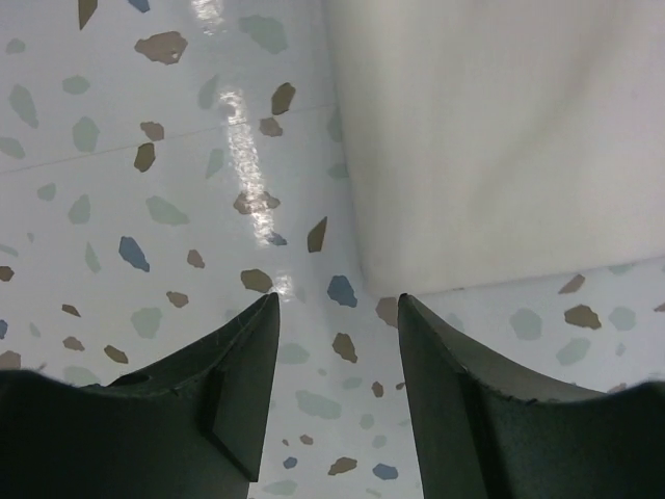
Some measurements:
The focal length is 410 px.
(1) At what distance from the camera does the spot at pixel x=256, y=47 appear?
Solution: 16 centimetres
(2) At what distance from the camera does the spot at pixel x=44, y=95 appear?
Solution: 17 centimetres
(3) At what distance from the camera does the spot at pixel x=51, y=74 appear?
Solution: 17 centimetres
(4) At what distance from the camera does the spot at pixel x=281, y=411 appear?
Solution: 23 centimetres
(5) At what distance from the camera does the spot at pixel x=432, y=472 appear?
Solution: 10 centimetres
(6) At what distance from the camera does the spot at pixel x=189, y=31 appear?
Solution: 16 centimetres
